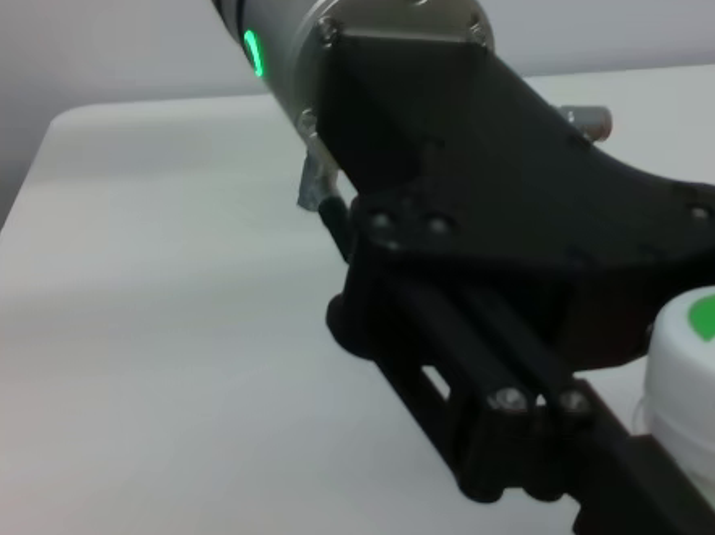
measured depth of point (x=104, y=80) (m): 0.73
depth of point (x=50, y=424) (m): 0.45
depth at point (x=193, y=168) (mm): 650
